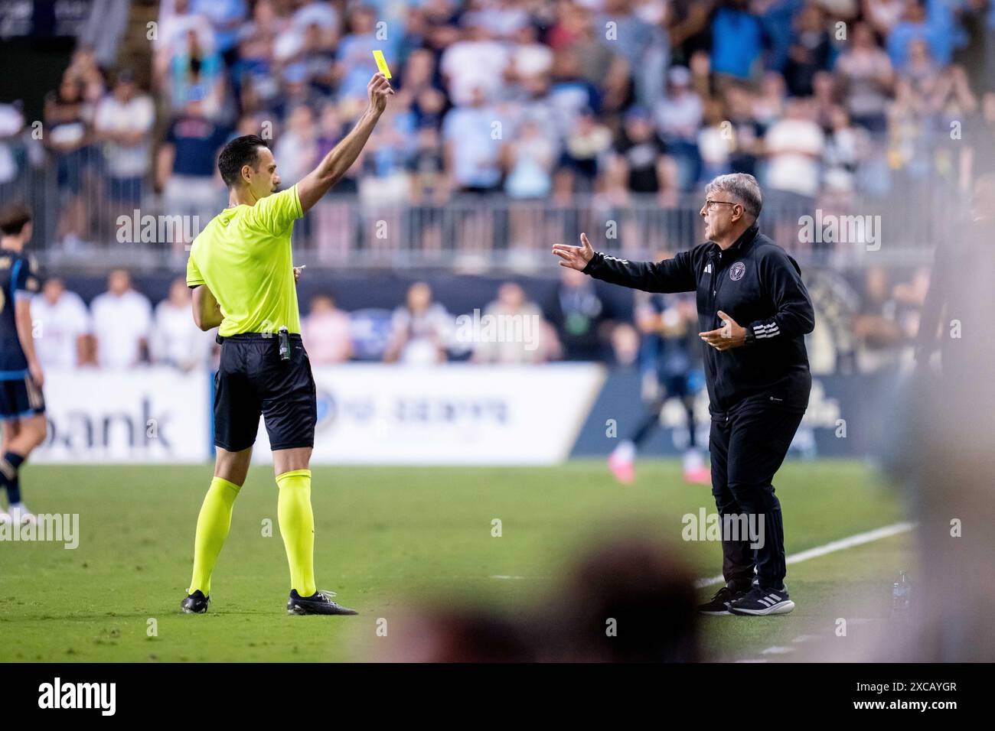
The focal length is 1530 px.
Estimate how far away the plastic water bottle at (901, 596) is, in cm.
821.1
